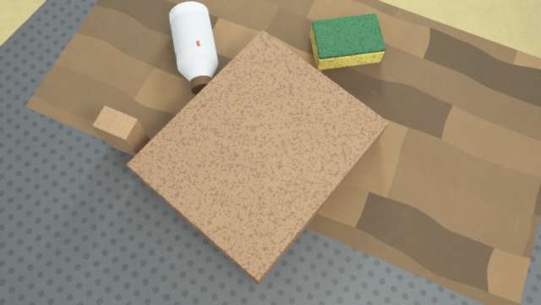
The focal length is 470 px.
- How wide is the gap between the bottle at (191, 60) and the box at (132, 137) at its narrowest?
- Approx. 81 mm.
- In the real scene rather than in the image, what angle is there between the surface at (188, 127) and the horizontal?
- Approx. 0 deg.
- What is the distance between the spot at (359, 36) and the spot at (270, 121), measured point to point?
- Approx. 187 mm.
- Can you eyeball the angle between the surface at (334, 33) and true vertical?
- Approx. 90 deg.
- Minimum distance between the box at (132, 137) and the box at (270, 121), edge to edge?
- Approx. 17 mm.
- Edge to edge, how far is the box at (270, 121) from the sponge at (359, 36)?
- Approx. 27 mm.
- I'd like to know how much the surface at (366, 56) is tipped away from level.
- Approx. 89 deg.
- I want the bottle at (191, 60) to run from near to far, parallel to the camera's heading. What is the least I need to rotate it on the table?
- Approx. 14 deg.
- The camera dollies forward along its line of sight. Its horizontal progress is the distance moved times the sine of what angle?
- Approx. 20 deg.
